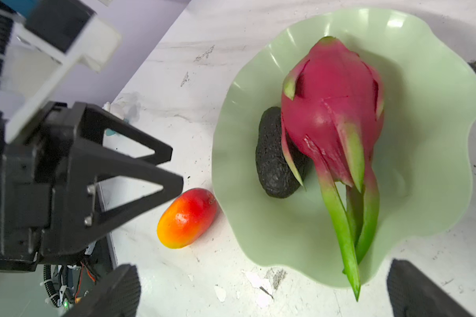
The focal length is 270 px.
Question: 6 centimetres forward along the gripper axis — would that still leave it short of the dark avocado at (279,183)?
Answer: yes

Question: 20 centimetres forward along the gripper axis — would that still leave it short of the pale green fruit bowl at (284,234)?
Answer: no

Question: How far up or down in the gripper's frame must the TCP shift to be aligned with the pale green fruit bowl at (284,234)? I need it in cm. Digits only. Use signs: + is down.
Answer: 8.9

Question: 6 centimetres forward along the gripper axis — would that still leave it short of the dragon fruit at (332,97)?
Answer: yes

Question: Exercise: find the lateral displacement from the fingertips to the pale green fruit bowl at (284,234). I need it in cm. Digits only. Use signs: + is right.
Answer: 2.2

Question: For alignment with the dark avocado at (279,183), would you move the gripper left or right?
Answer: right

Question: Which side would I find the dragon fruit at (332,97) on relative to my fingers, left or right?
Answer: right

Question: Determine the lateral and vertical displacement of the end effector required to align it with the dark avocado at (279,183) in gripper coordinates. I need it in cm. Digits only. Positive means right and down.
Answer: [1.9, 6.6]

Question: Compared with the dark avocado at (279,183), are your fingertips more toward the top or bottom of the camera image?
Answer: bottom

